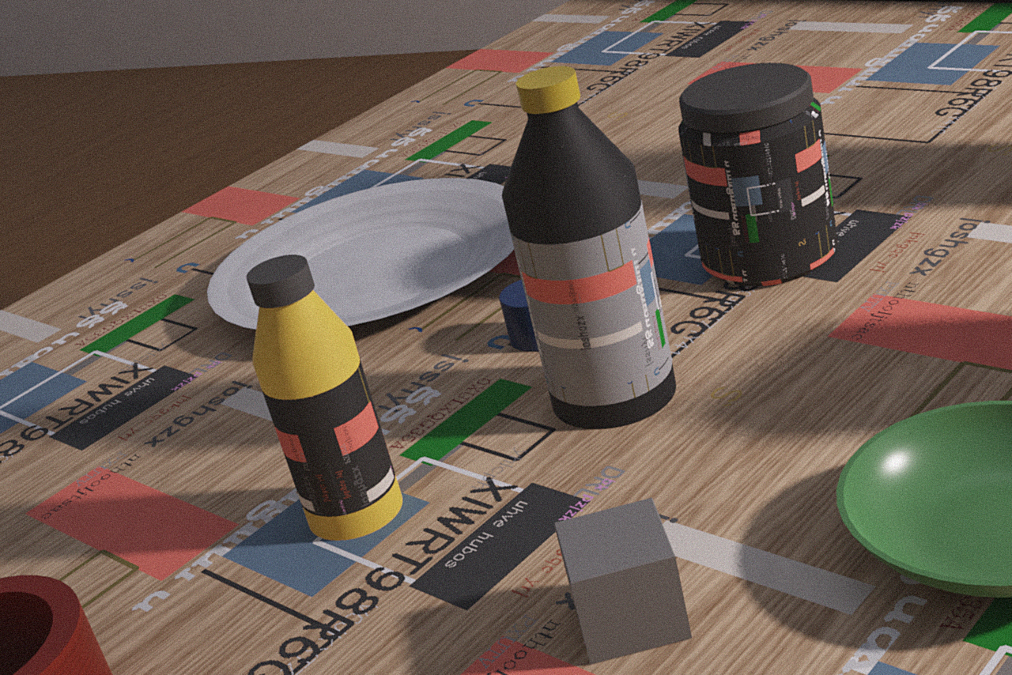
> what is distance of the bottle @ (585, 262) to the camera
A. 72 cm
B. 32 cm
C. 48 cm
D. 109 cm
A
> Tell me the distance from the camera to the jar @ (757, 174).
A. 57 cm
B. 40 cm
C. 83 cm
C
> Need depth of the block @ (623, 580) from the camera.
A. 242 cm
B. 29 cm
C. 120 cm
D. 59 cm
D
